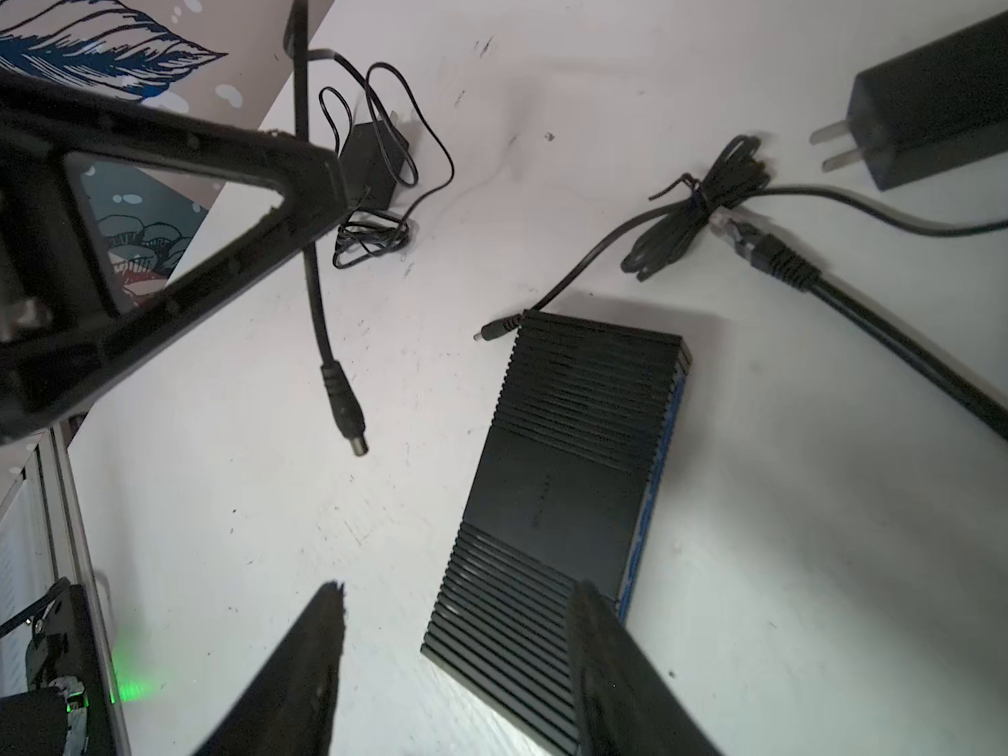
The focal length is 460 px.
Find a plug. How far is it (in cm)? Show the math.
Pixel: (977, 94)
Endpoints: (935, 42), (983, 158)
Span in the image = √((983 - 935)² + (158 - 42)²) = 126 px
Real span ≈ 3.9 cm
Distance = focal length · real span / span in the image = 460 · 3.9 / 126 = 14.2 cm
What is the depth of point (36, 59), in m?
0.38
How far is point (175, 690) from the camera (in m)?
0.29
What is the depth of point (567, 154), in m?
0.25
